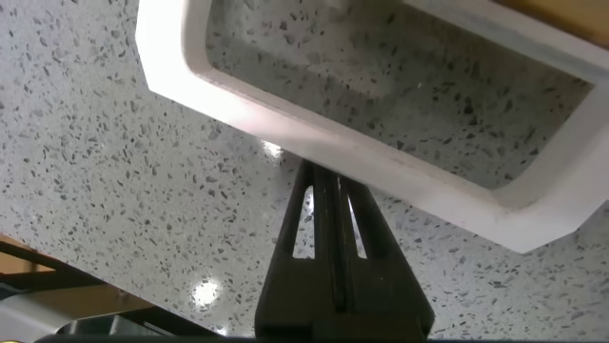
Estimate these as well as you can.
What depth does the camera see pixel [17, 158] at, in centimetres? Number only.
16

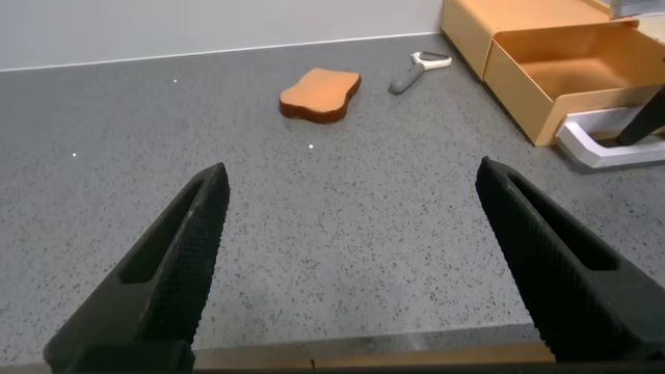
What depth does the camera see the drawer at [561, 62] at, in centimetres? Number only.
49

